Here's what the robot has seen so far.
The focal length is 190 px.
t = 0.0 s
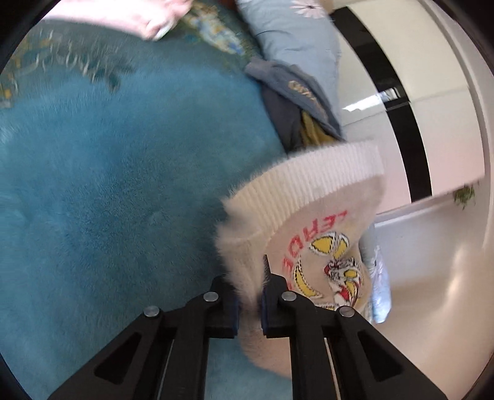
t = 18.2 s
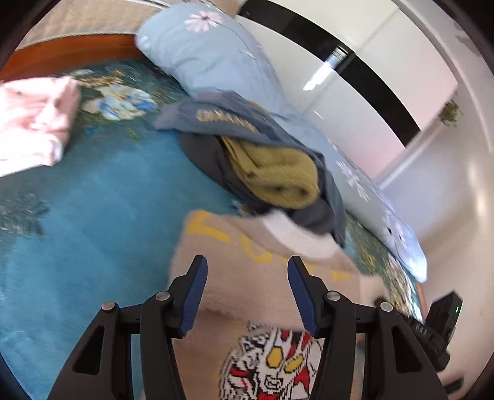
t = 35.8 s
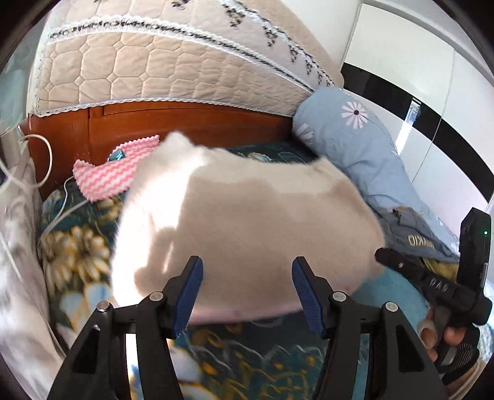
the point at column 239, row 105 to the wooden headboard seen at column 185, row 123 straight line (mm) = 169
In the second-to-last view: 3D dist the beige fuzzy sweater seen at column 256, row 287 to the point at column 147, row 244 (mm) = 129
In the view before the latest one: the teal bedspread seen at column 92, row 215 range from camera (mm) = 167
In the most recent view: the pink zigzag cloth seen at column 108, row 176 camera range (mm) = 247
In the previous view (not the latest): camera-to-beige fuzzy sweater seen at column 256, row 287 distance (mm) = 189
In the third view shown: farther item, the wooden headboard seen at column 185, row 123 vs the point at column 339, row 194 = wooden headboard seen at column 185, row 123
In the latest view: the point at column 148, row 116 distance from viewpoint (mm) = 316
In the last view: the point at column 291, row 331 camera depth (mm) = 182
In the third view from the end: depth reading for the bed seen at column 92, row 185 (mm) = 91
